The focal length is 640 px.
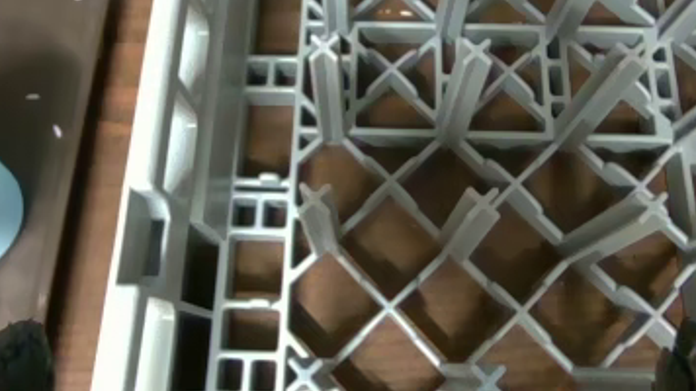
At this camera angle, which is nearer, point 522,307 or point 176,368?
point 176,368

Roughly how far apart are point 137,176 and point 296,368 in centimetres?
10.9

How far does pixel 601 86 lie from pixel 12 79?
27.6 cm

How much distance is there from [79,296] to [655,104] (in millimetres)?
275

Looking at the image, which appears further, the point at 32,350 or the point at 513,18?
the point at 513,18

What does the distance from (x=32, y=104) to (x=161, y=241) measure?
5.86 inches

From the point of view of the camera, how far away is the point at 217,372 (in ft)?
0.85

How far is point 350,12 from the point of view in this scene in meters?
0.30

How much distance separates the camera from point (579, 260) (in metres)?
0.27

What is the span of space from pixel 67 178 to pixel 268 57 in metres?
0.11

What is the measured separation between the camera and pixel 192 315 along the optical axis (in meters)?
0.25

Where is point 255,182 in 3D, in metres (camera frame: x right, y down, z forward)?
(-0.041, -0.006, 0.281)

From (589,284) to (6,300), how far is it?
25.8cm

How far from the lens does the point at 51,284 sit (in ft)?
0.93

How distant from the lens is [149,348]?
8.39 inches

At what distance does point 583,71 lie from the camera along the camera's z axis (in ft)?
0.97

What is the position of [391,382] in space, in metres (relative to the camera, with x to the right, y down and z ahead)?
(0.019, 0.079, 0.276)

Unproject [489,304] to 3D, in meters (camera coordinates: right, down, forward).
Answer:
(0.062, 0.047, 0.282)

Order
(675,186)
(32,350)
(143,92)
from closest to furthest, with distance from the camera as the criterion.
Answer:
(32,350) < (143,92) < (675,186)

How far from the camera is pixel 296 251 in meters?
0.28

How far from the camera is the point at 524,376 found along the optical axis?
0.900 feet

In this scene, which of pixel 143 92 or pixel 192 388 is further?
pixel 192 388

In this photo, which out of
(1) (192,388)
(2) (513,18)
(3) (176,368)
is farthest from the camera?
(2) (513,18)
